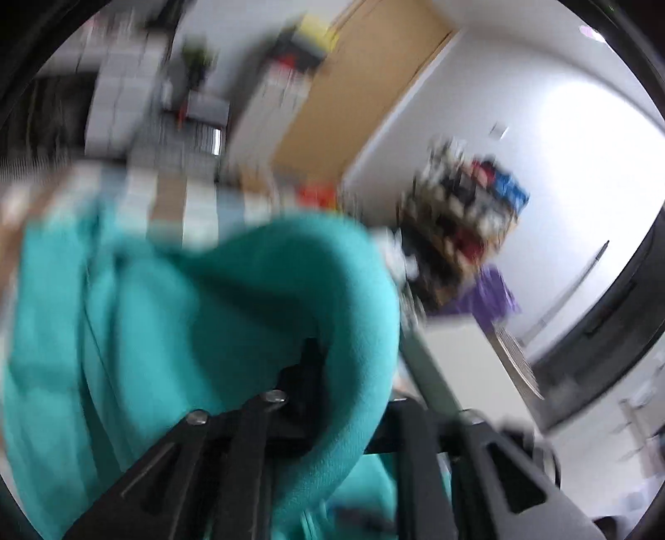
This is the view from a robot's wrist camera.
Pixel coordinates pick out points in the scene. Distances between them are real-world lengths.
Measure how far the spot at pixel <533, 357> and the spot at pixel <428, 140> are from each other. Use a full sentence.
A string stretched from the spot at pixel <533, 357> to the spot at pixel <428, 140> would measure 1510 mm.
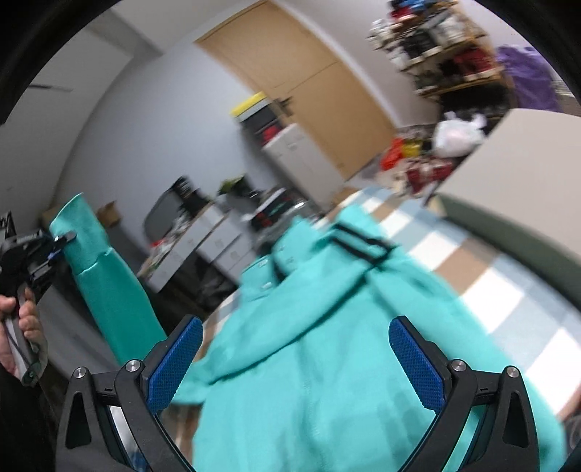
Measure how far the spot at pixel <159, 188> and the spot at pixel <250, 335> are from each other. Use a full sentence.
A string stretched from the spot at pixel <159, 188> to the spot at pixel <250, 335> would measure 1752 mm.
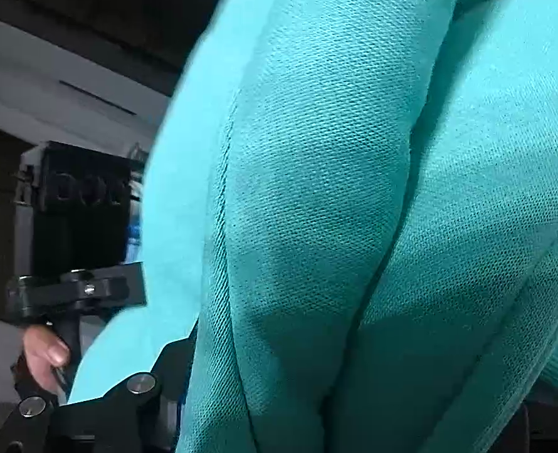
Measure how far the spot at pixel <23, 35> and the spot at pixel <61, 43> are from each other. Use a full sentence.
A string stretched from the spot at pixel <23, 35> to the spot at pixel <61, 43> would measure 344 mm.
